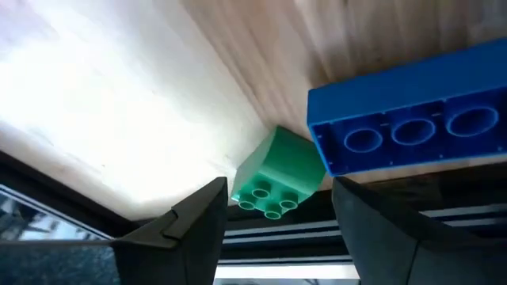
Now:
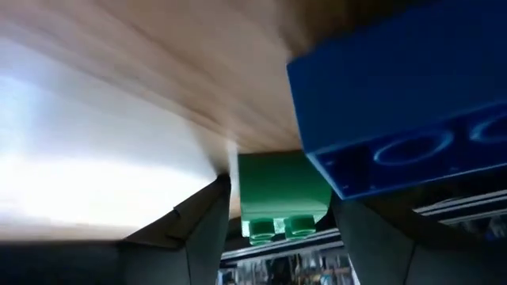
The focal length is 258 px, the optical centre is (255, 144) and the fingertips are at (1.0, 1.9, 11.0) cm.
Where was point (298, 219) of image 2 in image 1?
[286, 192]
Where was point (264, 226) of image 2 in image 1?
[263, 185]
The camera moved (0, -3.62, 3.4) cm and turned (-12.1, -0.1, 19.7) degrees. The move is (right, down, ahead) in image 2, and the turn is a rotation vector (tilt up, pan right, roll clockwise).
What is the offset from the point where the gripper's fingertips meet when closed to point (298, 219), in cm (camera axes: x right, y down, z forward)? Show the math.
Match in image 1: (286, 192)
Lens distortion: small
Without the rotation = (286, 192) rotated by (12.1, 0.1, -19.7) degrees = (291, 125)
Disparity in y = 125 - 219 = -94 px
Pixels from centre = 125 - 144 = -19 px
Depth = (focal length * move down - pixels from centre * move ahead) / disparity = (258 * (-3.62) - (-19) * 3.4) / (-94) = (-933.96 - (-64.6)) / (-94) = -869.36 / (-94) = 9.2 cm
Right of the camera = (x - centre x) * depth / focal length = (298 - 255) * 9.2 / 258 = 1.5 cm
Down from the camera = (y - centre y) * depth / focal length = (219 - 144) * 9.2 / 258 = 2.7 cm
From the fingertips = (right, down, depth) - fingertips = (1.5, 2.7, 9.2) - (1.0, 1.9, 11.0) = (0.5, 0.8, -1.8) cm
Would closing now pinch that exact spot? yes
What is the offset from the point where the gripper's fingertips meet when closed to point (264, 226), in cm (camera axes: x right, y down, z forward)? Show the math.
Match in image 1: (263, 185)
Lens distortion: small
Without the rotation = (263, 185) rotated by (12.1, 0.1, -19.7) degrees = (267, 126)
Disparity in y = 126 - 226 = -100 px
Pixels from centre = 126 - 144 = -18 px
Depth = (focal length * move down - pixels from centre * move ahead) / disparity = (258 * (-3.62) - (-18) * 3.4) / (-100) = (-933.96 - (-61.2)) / (-100) = -872.76 / (-100) = 8.7 cm
Right of the camera = (x - centre x) * depth / focal length = (264 - 255) * 8.7 / 258 = 0.3 cm
Down from the camera = (y - centre y) * depth / focal length = (226 - 144) * 8.7 / 258 = 2.8 cm
From the fingertips = (right, down, depth) - fingertips = (0.3, 2.8, 8.7) - (1.0, 1.9, 11.0) = (-0.7, 0.9, -2.3) cm
Would closing now pinch that exact spot? yes
